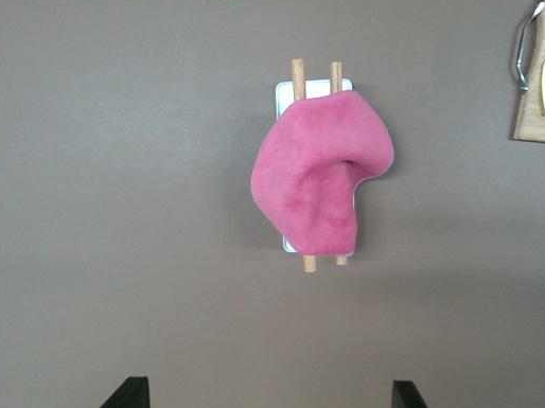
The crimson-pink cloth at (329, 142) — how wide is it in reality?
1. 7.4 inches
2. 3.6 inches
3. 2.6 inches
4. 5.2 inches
4.
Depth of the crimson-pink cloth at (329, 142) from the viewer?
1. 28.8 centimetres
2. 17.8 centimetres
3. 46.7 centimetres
3.
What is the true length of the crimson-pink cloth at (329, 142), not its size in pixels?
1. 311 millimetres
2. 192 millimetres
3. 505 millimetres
2.
